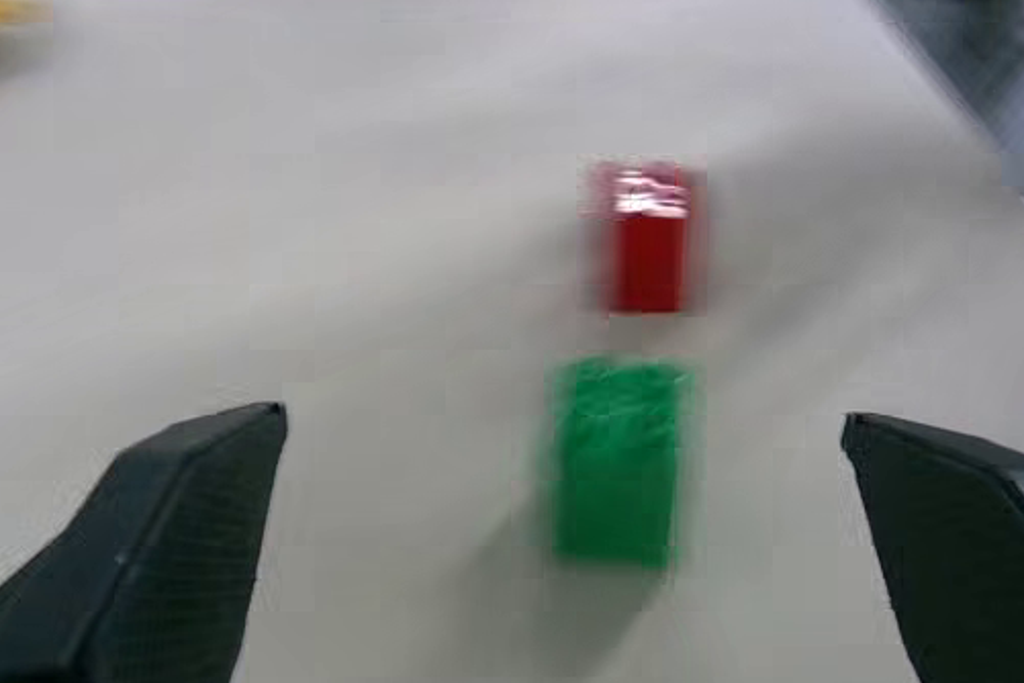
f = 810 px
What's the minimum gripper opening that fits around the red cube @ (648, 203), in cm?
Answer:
2.7 centimeters.
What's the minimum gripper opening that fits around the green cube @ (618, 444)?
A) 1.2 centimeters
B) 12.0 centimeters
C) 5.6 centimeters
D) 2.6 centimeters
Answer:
D
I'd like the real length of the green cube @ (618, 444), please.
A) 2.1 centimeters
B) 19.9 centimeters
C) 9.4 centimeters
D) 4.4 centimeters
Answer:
D
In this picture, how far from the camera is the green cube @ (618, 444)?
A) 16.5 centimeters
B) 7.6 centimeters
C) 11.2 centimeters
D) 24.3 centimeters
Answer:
A
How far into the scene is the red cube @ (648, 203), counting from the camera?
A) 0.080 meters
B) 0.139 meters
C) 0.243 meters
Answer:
C
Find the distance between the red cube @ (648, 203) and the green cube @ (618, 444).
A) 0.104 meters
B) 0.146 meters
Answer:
A
